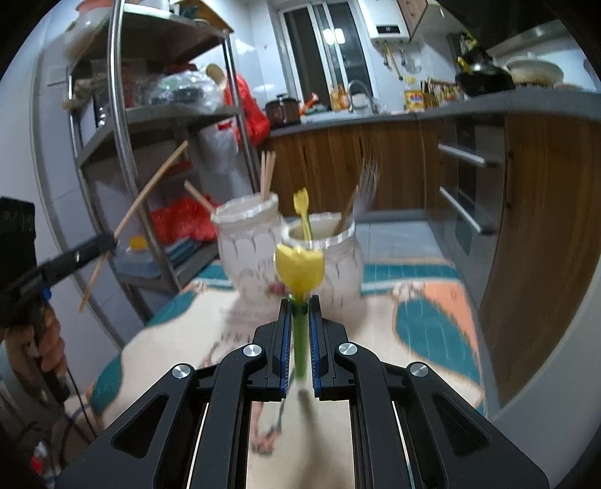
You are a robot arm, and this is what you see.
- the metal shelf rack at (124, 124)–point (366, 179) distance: 51.3 centimeters
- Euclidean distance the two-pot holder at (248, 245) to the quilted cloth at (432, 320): 21.9 centimeters
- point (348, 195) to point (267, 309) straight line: 147.5 centimeters
